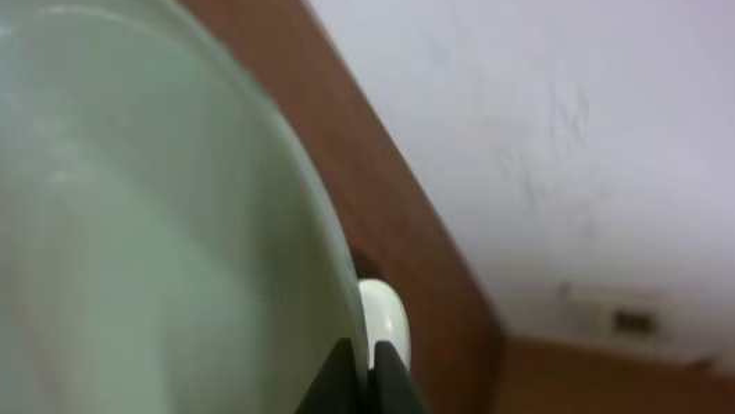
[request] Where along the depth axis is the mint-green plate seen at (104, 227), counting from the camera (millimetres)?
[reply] 131mm
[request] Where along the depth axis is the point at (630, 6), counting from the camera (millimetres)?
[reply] 305mm
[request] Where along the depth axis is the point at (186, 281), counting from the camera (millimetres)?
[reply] 124mm
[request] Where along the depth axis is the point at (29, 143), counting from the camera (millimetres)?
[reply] 135mm
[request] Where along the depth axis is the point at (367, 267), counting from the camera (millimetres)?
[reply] 488mm
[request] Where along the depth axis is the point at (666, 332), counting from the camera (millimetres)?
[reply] 641mm
